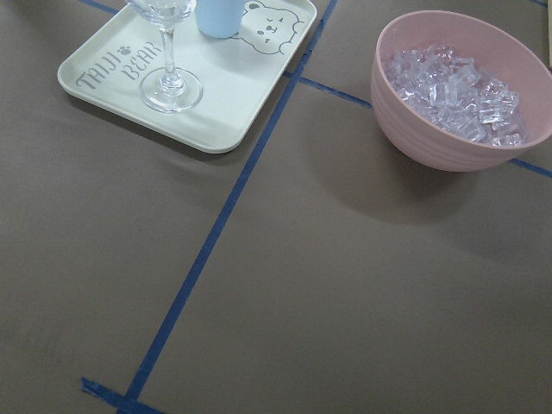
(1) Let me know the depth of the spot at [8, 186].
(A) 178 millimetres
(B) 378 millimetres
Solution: (B)
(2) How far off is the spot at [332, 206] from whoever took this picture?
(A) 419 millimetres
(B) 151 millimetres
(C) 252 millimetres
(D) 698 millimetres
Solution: (A)
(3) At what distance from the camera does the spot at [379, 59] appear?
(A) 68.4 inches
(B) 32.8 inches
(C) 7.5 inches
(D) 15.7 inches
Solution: (D)
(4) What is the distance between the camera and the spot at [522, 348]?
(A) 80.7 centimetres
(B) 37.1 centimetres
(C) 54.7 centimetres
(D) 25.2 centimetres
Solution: (B)
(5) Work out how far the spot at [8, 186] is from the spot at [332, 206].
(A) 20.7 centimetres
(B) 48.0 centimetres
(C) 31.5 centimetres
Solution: (C)
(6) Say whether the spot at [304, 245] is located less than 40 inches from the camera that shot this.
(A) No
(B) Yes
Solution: (B)
